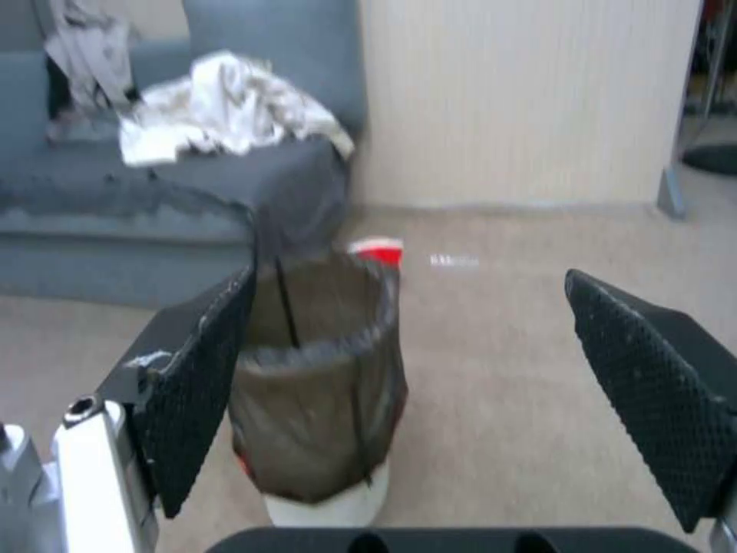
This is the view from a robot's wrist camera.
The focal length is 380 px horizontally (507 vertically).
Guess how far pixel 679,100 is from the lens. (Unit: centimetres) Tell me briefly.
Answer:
About 124.8cm from the camera.
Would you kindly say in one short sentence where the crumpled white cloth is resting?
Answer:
The white cloth is on the grey sofa.
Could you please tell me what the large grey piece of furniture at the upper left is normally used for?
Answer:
Sitting or lounging
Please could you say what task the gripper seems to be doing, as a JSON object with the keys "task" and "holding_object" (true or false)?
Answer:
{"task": "approaching or working near a lined trash can with the gripper open", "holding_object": false}
